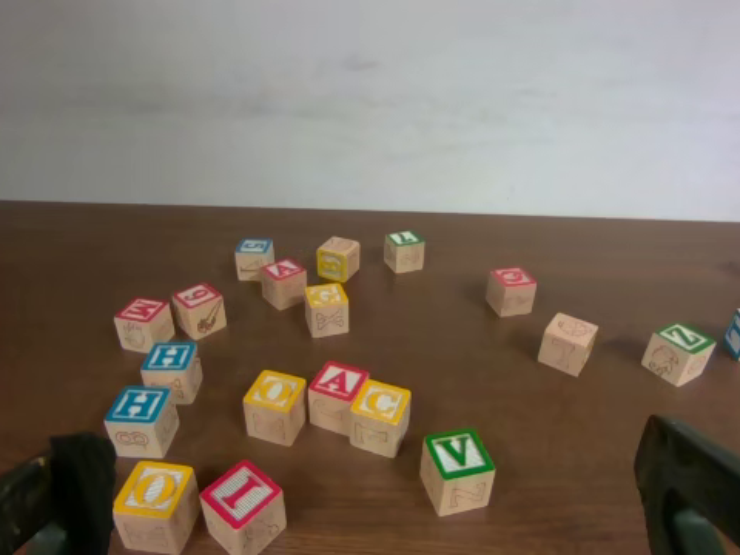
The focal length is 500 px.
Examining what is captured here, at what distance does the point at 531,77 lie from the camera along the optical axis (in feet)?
1.769

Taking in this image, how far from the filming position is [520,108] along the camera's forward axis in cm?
55.6

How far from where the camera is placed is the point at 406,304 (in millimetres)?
447

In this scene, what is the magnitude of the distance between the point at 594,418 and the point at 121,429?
0.296 metres

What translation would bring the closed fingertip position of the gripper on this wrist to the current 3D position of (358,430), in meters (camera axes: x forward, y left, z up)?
(0.204, 0.004, -0.058)

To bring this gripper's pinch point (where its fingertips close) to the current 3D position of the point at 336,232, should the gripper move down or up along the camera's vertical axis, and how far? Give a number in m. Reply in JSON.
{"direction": "up", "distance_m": 0.086}

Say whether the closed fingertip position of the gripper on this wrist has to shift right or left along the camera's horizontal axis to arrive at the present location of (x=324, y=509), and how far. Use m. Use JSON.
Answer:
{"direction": "left", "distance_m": 0.022}

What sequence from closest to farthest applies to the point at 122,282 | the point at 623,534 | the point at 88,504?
the point at 88,504
the point at 623,534
the point at 122,282

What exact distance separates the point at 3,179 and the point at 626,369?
0.731m

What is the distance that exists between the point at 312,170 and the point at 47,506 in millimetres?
553

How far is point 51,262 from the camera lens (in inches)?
19.59

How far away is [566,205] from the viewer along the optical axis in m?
0.613

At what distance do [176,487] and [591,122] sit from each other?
1.779ft

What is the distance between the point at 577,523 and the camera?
0.877 ft

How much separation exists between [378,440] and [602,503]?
0.423ft

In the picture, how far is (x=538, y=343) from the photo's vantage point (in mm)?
402

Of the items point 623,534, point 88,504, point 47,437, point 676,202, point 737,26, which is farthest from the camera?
point 676,202

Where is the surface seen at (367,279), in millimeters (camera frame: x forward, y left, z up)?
(483, 2, -2)

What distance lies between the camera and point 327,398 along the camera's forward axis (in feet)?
0.999

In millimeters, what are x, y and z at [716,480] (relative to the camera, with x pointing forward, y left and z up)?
(72, -50, -29)

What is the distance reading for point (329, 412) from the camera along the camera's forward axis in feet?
1.015

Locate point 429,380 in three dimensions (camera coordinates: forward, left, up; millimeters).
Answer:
(363, -43, -74)

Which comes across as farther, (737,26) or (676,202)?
(676,202)

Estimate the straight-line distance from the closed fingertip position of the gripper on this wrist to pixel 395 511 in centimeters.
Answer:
20.0

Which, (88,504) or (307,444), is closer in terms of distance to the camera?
(88,504)

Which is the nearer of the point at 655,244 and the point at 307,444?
the point at 307,444

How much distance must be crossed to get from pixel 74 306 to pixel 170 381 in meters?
0.177
